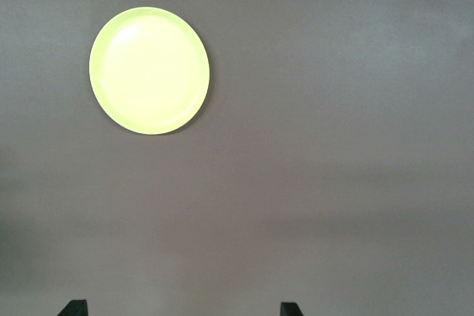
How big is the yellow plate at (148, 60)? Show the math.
Actual size ≈ 18.6 cm
Opposite edges: (149, 8), (149, 133)
Size in the image = 133 − 8 = 125 px
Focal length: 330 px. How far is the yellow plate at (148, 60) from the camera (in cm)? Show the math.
Distance = focal length × actual size ÷ size in the image = 330 × 18.6 ÷ 125 = 49.1 cm
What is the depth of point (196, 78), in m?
0.512
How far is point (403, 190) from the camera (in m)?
0.567
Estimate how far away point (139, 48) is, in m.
0.500
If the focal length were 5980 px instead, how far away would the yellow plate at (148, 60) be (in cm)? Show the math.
Distance = focal length × actual size ÷ size in the image = 5980 × 18.6 ÷ 125 = 889.8 cm
